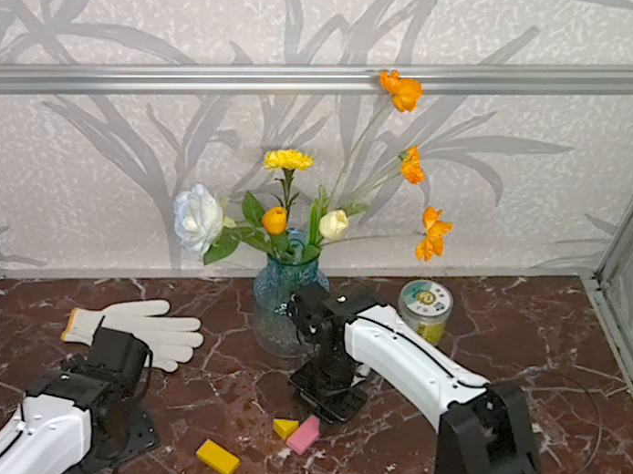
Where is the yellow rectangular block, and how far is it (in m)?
(220, 460), 0.987 m
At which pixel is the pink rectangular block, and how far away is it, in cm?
(306, 435), 100.9 cm
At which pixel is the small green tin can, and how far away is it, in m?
(424, 304), 1.075 m
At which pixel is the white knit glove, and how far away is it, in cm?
(171, 341), 115.1 cm
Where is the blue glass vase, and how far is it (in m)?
(276, 281), 1.032 m
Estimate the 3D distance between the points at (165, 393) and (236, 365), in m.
0.125
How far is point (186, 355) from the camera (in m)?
1.106
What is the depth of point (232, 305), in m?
1.189
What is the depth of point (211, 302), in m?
1.199
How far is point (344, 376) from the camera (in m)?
0.892
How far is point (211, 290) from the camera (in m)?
1.215
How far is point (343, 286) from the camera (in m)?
1.232
